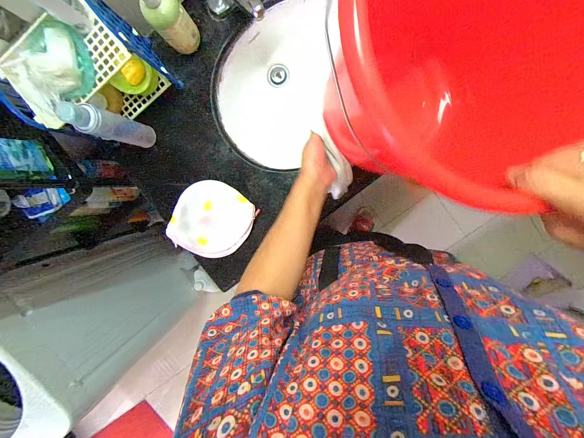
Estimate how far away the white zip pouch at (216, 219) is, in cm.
57.9
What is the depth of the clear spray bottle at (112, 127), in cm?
49.2
